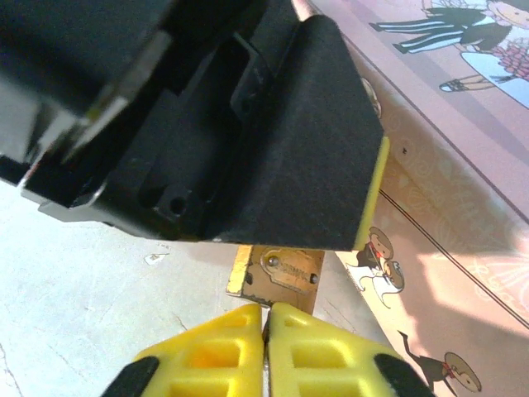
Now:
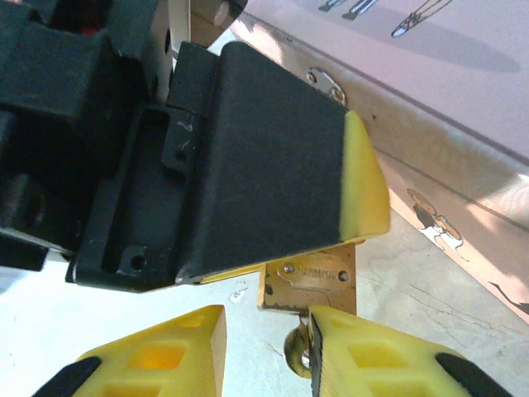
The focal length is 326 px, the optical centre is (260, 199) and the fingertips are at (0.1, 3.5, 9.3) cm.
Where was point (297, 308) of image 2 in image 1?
[270, 302]
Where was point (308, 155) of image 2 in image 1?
[353, 161]
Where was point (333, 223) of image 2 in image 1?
[353, 232]
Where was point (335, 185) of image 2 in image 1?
[362, 199]
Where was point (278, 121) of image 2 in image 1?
[341, 118]
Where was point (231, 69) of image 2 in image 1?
[322, 48]
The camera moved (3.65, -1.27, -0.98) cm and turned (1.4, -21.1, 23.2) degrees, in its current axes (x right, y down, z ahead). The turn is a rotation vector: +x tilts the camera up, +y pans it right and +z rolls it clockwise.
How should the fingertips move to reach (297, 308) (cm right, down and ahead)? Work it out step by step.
Match in image 1: (270, 302)
Lens distortion: small
With the camera's turn undone = (270, 302) rotated by (-1.4, 21.1, -23.2) degrees = (443, 283)
Disparity in x = 443 − 297 = 146 px
Pixels from centre = 443 − 260 = 183 px
Depth = (focal length × move right − pixels from centre × move ahead) / disparity = (326 × 3.65 − 183 × (-0.98)) / 146 = (1189.9 − (-179.34)) / 146 = 1369.24 / 146 = 9.4 cm
Right of the camera = (x − centre x) × depth / focal length = (297 − 260) × 9.4 / 326 = 1.1 cm
Down from the camera = (y − centre y) × depth / focal length = (308 − 199) × 9.4 / 326 = 3.1 cm
From the fingertips = (right, down, depth) − fingertips = (1.1, 3.1, 9.4) − (0.1, 3.5, 9.3) = (1.0, -0.4, 0.1) cm
Would closing now pinch that exact spot? yes
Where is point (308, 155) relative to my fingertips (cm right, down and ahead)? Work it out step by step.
Match in image 1: (353, 161)
Lens distortion: small
With the camera's turn undone = (353, 161) rotated by (-1.4, 21.1, -23.2) degrees = (473, 96)
Disparity in x = 473 − 308 = 165 px
Pixels from centre = 473 − 260 = 213 px
Depth = (focal length × move right − pixels from centre × move ahead) / disparity = (326 × 3.65 − 213 × (-0.98)) / 165 = (1189.9 − (-208.74)) / 165 = 1398.64 / 165 = 8.5 cm
Right of the camera = (x − centre x) × depth / focal length = (308 − 260) × 8.5 / 326 = 1.3 cm
Down from the camera = (y − centre y) × depth / focal length = (155 − 199) × 8.5 / 326 = -1.1 cm
From the fingertips = (right, down, depth) − fingertips = (1.3, -1.1, 8.5) − (0.1, 3.5, 9.3) = (1.2, -4.6, -0.8) cm
Would closing now pinch that exact spot? no
